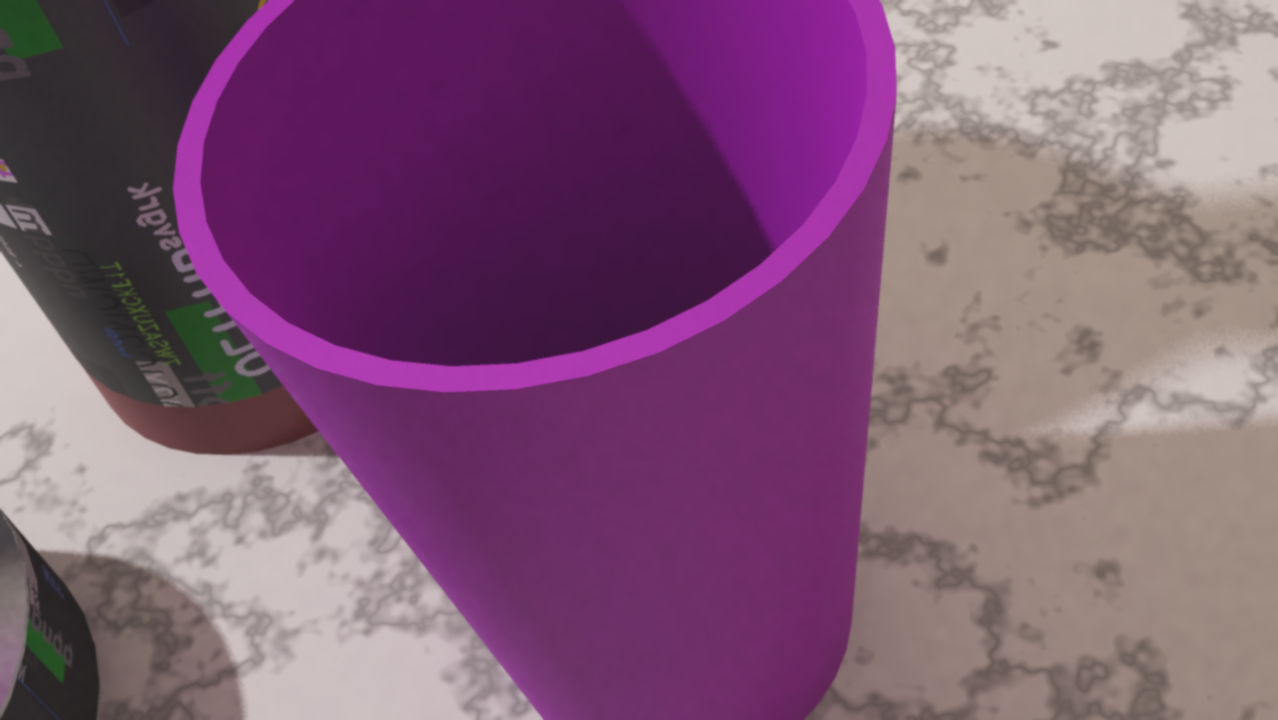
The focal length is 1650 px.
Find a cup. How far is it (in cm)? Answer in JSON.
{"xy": [560, 236], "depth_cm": 23.7}
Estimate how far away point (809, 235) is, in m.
0.16
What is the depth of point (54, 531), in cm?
29.4
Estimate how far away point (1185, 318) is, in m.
0.28
